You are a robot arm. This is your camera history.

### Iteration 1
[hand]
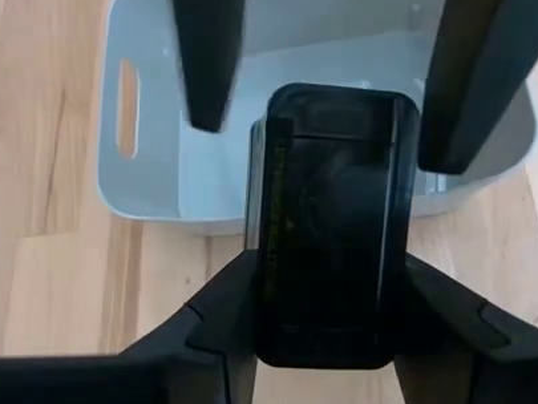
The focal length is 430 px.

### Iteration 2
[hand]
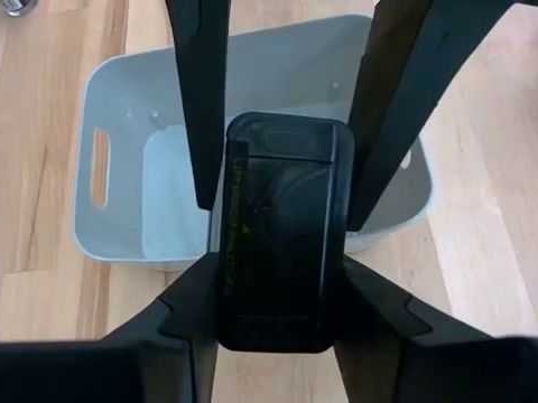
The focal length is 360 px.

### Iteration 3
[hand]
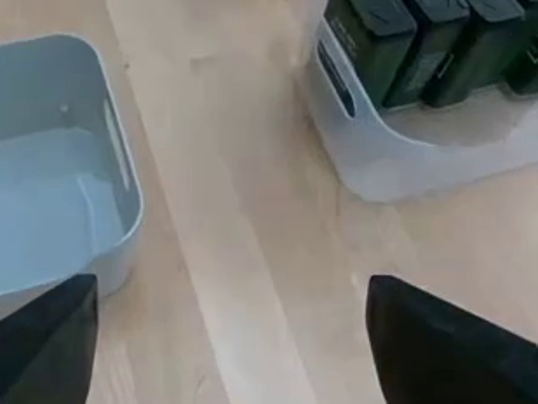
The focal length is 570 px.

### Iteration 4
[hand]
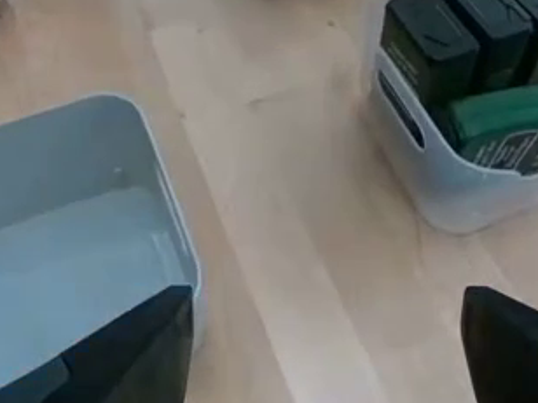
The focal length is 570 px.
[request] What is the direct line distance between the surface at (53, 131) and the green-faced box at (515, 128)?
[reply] 25.2 centimetres
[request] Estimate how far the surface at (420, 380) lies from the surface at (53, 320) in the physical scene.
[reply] 20.6 centimetres
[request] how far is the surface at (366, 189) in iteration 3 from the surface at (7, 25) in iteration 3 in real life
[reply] 28.9 centimetres
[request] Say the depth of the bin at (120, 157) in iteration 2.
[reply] 25.6 centimetres
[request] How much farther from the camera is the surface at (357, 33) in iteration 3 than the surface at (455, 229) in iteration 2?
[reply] 8.6 centimetres
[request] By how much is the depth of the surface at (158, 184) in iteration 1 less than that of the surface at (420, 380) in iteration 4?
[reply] 4.1 centimetres
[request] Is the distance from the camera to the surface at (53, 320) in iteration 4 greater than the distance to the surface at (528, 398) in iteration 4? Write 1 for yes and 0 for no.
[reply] 1
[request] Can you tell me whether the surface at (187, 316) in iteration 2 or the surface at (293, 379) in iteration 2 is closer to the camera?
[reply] the surface at (187, 316) in iteration 2
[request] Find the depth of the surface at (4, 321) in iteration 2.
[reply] 25.9 centimetres
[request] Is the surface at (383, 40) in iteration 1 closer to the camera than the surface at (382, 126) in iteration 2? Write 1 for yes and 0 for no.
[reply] 0
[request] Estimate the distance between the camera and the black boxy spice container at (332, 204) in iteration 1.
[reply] 8.2 centimetres
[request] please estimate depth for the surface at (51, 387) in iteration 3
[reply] 7.4 centimetres
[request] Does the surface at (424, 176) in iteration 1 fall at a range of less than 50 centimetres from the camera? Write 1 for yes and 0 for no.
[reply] 1
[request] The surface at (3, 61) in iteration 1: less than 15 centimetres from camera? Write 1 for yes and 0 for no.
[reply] 0
